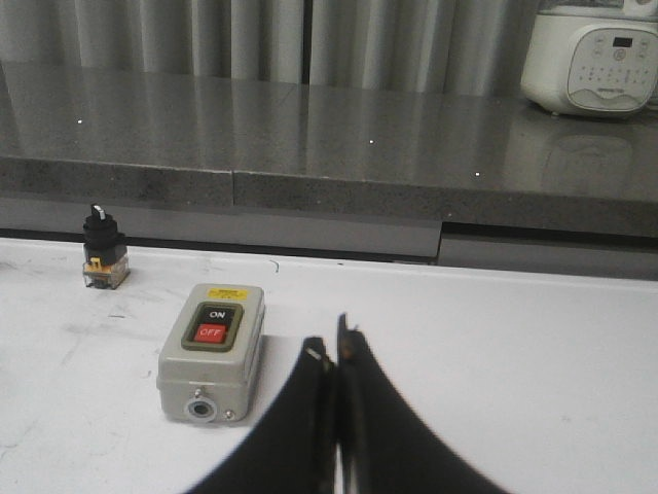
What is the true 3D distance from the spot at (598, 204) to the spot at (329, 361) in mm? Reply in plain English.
roughly 495 millimetres
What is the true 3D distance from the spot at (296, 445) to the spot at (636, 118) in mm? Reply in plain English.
roughly 1053 millimetres
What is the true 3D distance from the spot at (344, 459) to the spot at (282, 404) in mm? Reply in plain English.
roughly 20 millimetres
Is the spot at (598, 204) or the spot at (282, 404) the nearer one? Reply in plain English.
The spot at (282, 404), I think.
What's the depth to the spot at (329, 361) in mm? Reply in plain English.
The camera is 99 millimetres from the spot at (329, 361).
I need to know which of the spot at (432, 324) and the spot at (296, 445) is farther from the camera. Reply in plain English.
the spot at (432, 324)
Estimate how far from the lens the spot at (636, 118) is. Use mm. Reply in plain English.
The spot at (636, 118) sits about 926 millimetres away.
